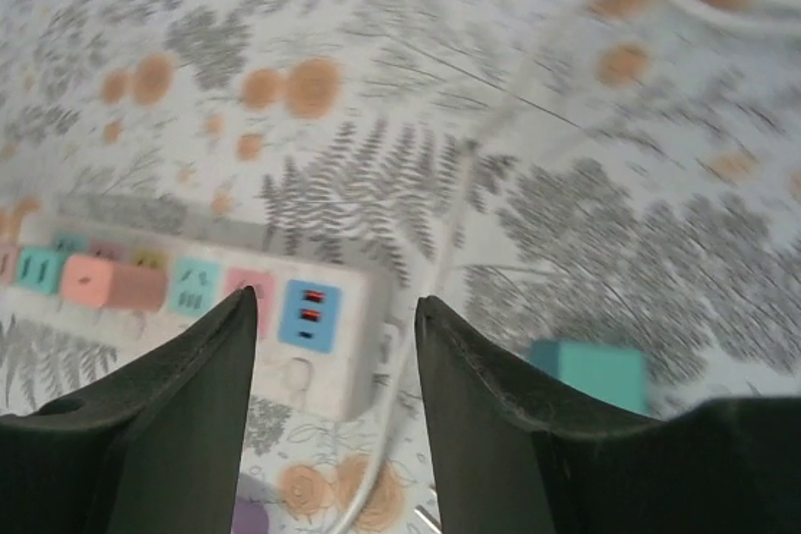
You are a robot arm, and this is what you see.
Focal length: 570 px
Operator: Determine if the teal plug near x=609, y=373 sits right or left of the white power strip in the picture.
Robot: Right
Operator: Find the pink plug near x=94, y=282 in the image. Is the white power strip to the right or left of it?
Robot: Right
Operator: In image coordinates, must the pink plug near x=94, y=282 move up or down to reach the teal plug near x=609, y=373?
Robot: Down
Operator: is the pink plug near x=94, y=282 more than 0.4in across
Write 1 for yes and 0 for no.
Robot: 1
